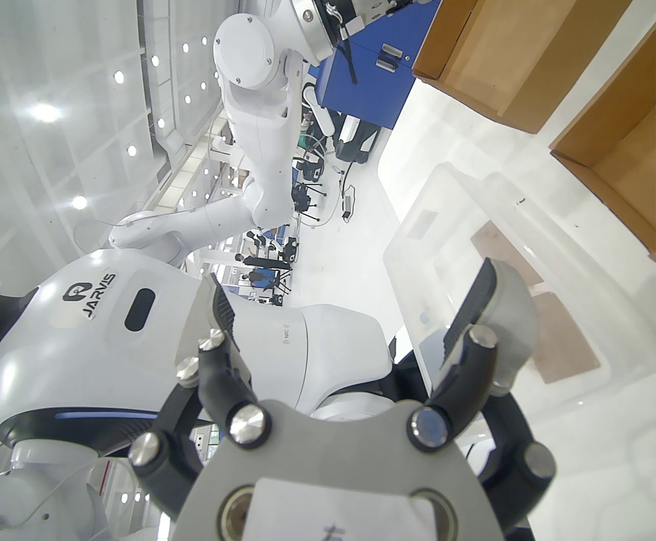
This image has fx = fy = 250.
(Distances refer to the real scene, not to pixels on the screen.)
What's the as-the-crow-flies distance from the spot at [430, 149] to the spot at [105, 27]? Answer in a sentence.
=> The estimated distance from the spot at [105, 27] to the spot at [430, 149] is 5.24 metres.
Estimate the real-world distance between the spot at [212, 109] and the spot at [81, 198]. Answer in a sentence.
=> The vector from the spot at [212, 109] to the spot at [81, 198] has a length of 3.54 metres.
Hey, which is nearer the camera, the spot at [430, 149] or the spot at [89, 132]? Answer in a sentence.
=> Comparing the spot at [430, 149] with the spot at [89, 132], the nearer to the camera is the spot at [430, 149].
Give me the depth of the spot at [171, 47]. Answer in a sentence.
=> Relative to the camera, the spot at [171, 47] sits at a depth of 4.05 metres.
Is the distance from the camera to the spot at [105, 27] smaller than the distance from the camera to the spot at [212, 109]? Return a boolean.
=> True
